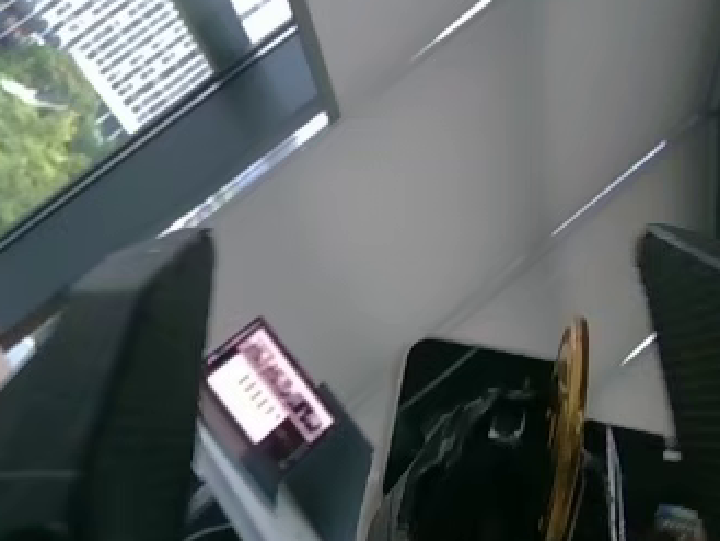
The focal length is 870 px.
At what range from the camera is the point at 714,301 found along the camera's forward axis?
0.09m

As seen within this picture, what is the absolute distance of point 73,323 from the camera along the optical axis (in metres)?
0.08

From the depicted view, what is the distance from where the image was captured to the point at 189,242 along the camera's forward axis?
3.81 inches

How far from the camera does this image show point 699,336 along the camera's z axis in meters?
0.09
